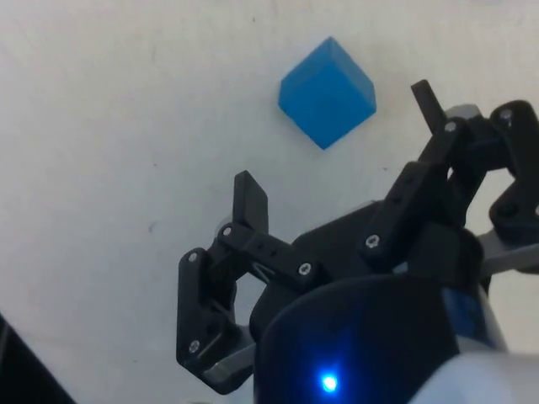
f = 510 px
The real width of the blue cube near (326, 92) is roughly 6.5 centimeters.
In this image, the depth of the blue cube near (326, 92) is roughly 34.6 centimeters.
